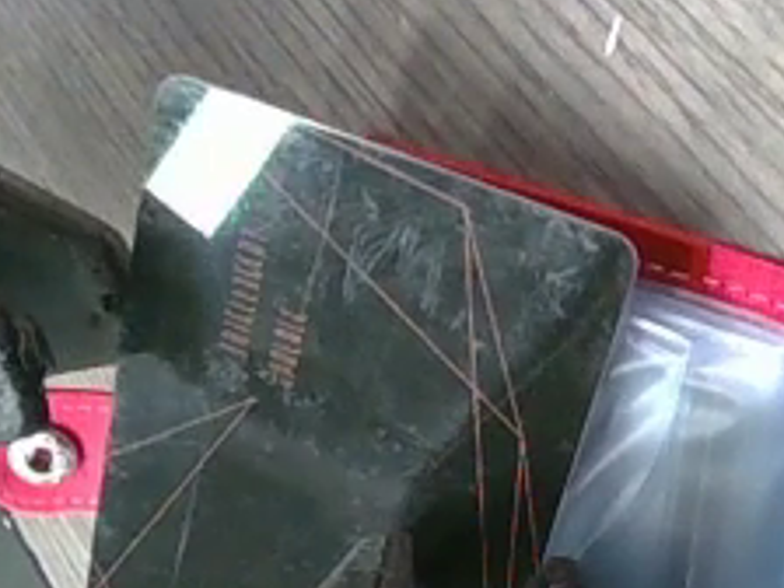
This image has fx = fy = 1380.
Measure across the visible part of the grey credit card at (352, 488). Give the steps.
Actual span ≈ 5.2 cm
Edges: (116, 411), (539, 549)
Apparent span = √((539 − 116)² + (549 − 411)²) = 445 px
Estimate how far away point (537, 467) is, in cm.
14.1
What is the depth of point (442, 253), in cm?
13.8
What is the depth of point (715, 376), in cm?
13.5
